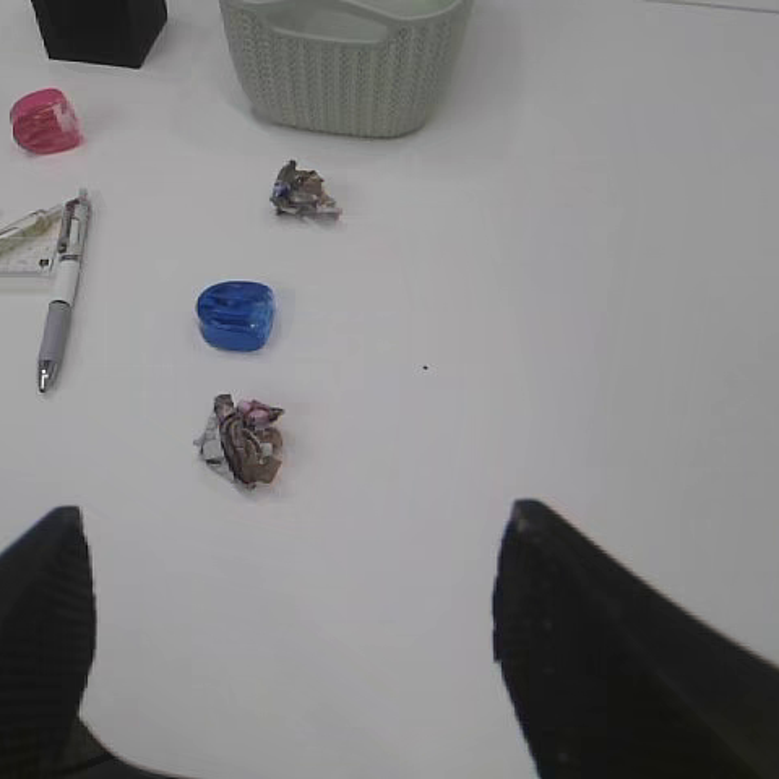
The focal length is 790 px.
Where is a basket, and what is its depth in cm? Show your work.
Position in the image: (325, 65)
Edge pixels: (236, 68), (451, 68)
Apparent size = 451 - 236 = 215 px
Physical size ≈ 13.4 cm
Depth = focal length × physical size / apparent size = 790 × 13.4 / 215 = 49.2 cm
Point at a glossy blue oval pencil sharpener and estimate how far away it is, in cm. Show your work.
Position in the image: (236, 309)
Edge pixels: (198, 316), (273, 316)
Apparent size = 273 - 198 = 75 px
Physical size ≈ 3.9 cm
Depth = focal length × physical size / apparent size = 790 × 3.9 / 75 = 41.1 cm
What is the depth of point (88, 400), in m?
0.407
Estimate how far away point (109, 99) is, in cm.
55.9
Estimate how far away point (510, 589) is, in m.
0.111
